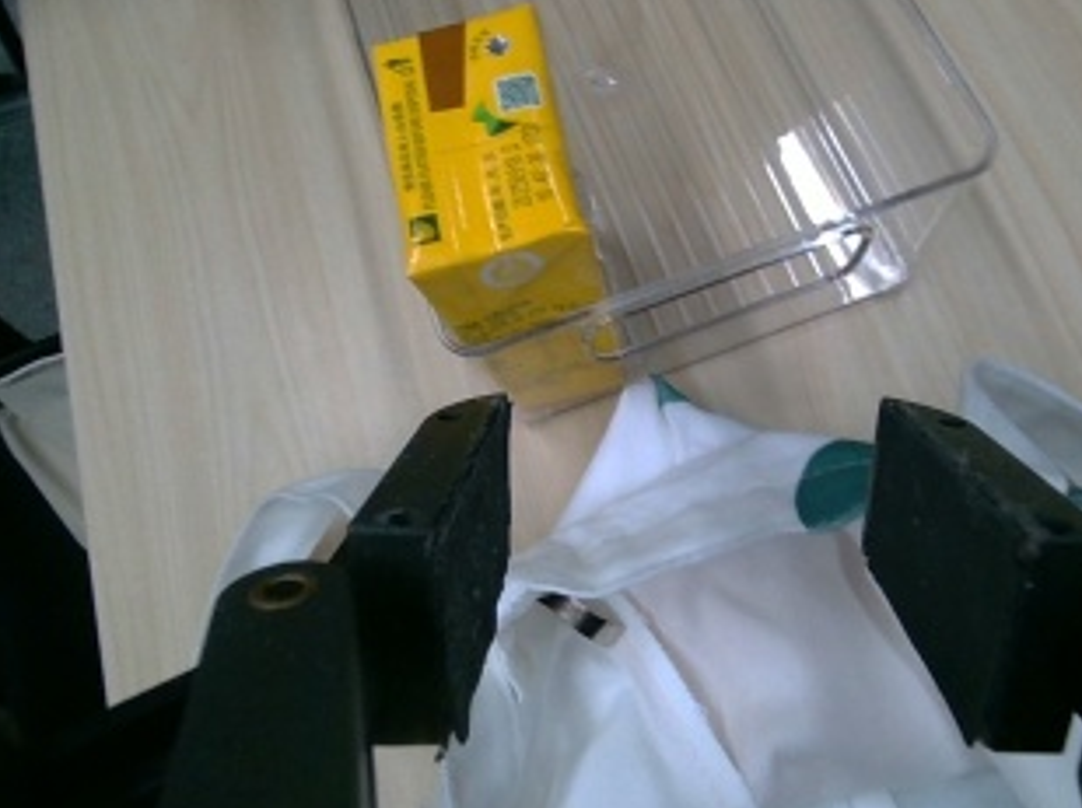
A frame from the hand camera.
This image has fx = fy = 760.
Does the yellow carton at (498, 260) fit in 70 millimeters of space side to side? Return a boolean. true
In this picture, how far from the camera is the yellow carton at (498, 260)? 166 millimeters
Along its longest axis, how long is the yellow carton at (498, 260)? 75 millimeters
